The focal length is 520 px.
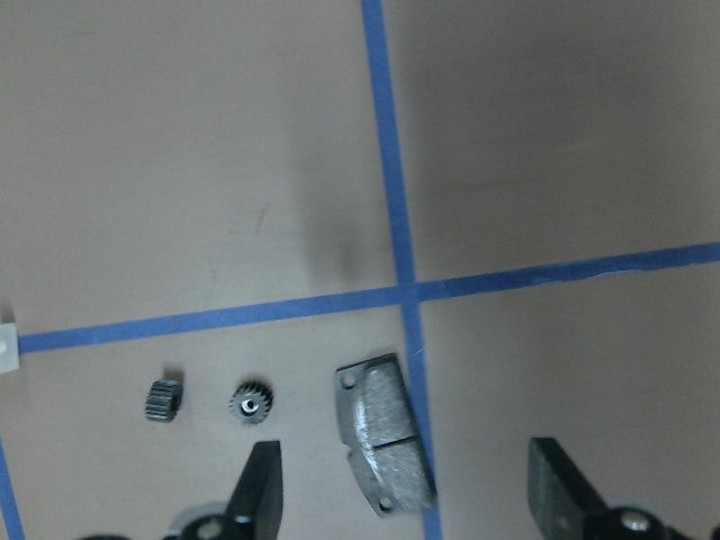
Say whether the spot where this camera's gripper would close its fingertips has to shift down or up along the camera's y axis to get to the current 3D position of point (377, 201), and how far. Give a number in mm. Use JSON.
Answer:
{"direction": "up", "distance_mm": 94}

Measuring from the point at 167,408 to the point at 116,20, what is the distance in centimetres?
20.3

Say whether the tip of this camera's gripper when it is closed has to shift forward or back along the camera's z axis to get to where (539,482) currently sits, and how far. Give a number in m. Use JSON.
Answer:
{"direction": "back", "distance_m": 0.018}

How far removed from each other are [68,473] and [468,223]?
10.58 inches

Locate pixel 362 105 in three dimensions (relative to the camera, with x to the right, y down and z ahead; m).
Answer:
(-0.001, -0.084, 0.265)

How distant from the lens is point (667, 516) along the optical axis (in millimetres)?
295

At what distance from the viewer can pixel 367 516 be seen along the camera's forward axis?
0.983 ft

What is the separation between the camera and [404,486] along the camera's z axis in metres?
0.28

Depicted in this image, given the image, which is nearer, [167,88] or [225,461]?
[167,88]

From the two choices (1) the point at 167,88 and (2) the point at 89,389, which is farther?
(2) the point at 89,389

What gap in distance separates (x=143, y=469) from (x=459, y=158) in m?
0.25

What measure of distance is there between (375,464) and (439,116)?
0.613ft

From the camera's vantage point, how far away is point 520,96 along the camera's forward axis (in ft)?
0.86

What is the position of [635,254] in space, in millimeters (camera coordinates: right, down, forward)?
(142, -8, 273)

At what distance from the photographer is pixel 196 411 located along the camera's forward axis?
0.29m

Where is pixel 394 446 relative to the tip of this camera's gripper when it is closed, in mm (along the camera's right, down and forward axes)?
(4, 37, 119)

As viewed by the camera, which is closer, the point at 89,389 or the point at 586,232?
the point at 586,232

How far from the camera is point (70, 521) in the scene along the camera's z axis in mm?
305

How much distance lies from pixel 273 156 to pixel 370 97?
0.191 feet

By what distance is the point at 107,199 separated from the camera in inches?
10.85

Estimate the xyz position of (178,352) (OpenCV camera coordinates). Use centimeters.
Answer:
(-10.3, 4.6, 28.7)

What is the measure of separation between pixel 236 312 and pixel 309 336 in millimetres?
42

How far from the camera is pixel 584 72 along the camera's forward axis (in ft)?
0.85

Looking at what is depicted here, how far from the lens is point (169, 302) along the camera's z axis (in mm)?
283

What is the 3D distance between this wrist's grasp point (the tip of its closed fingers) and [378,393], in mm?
118
